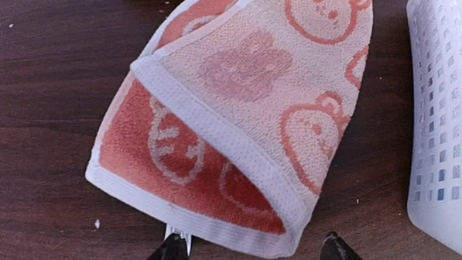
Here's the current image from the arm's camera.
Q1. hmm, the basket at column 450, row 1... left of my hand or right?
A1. right

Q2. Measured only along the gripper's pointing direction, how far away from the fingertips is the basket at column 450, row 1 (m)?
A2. 0.07

